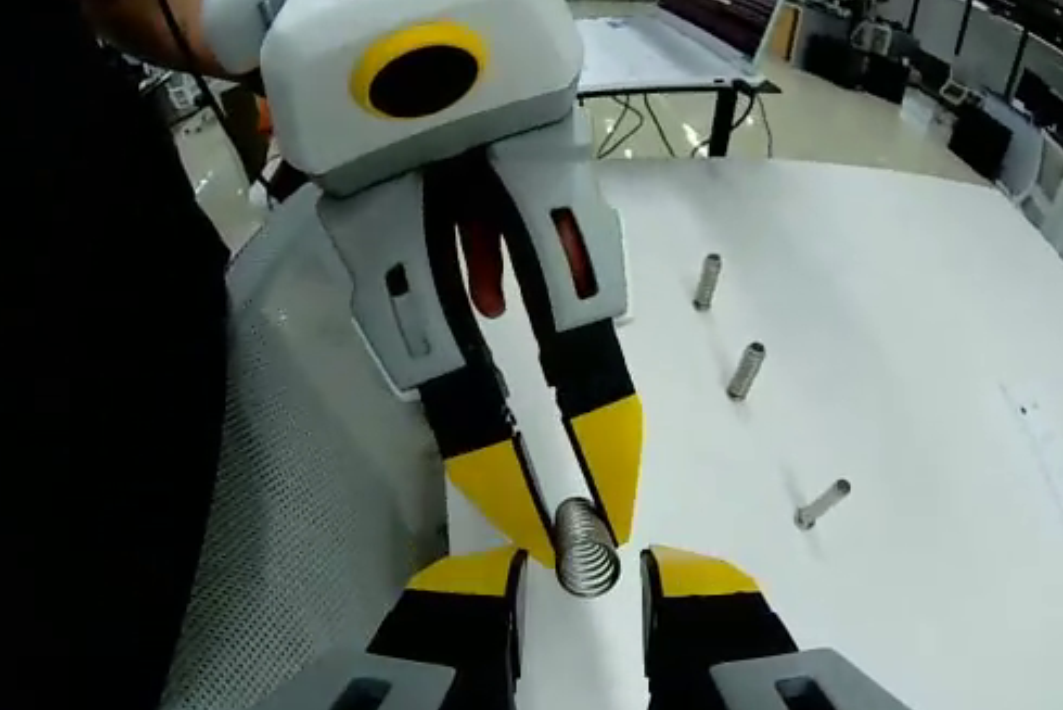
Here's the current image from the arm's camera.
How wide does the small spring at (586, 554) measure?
approx. 1.6cm
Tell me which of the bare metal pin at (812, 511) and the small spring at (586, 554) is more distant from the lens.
the bare metal pin
